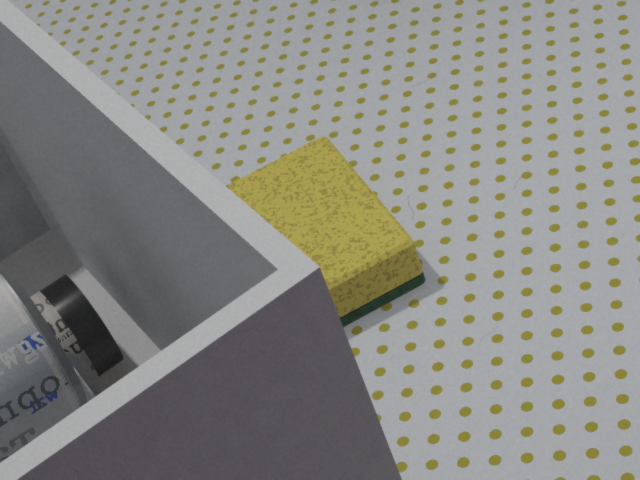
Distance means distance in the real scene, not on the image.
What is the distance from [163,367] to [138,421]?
0.02m

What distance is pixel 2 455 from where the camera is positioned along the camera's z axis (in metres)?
0.51

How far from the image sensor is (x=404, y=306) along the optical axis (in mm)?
652

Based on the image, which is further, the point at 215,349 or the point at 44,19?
the point at 44,19

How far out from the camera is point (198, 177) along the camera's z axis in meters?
0.41

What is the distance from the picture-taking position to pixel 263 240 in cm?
37.8

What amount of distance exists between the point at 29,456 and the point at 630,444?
0.30 m

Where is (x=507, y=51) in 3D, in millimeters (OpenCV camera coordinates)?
(108, -109, 774)

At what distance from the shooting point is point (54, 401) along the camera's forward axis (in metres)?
0.51

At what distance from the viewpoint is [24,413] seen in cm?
50.3

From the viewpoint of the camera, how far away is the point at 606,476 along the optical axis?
1.815 feet

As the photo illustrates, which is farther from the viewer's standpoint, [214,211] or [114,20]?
[114,20]

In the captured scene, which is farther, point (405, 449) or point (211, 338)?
point (405, 449)

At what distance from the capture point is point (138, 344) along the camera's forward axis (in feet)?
2.23

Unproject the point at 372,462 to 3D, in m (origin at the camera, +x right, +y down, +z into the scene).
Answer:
(0.016, 0.069, 0.418)

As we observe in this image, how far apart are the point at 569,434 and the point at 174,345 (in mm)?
266

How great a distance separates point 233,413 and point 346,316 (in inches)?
11.05
